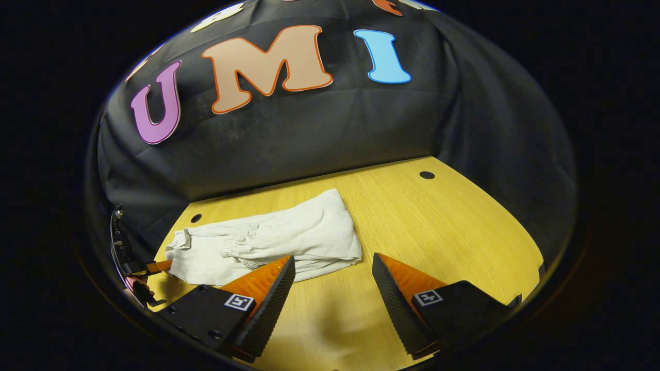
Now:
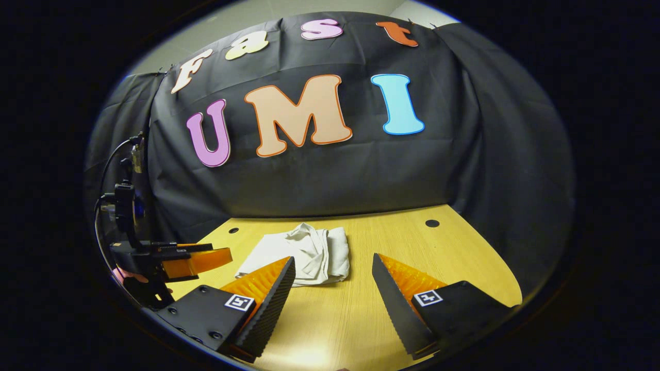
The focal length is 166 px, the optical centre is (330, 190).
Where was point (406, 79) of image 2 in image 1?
[391, 37]
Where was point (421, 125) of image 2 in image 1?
[407, 77]
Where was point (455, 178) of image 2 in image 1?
[439, 132]
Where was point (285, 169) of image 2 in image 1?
[250, 126]
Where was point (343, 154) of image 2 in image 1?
[322, 102]
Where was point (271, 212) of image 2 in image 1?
[238, 185]
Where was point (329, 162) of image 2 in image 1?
[305, 111]
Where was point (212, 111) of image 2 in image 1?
[162, 77]
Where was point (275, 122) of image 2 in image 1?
[237, 72]
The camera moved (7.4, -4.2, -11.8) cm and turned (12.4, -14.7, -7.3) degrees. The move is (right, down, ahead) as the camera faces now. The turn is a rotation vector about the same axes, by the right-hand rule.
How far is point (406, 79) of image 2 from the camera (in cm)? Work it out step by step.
Same point in image 1: (391, 37)
Lens distortion: too large to triangulate
Depth by eye ~ 44.5 cm
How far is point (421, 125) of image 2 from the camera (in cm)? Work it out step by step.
Same point in image 1: (407, 77)
Lens distortion: too large to triangulate
Depth by eye ~ 50.4 cm
